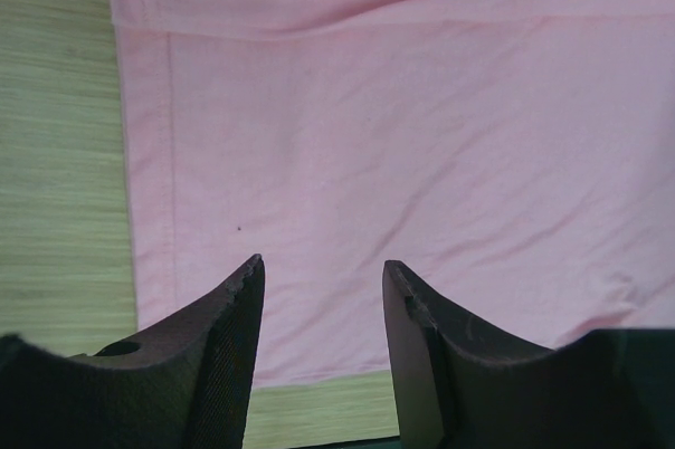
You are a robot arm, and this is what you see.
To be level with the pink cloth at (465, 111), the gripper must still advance 5.6 in.
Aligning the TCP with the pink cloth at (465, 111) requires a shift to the right.
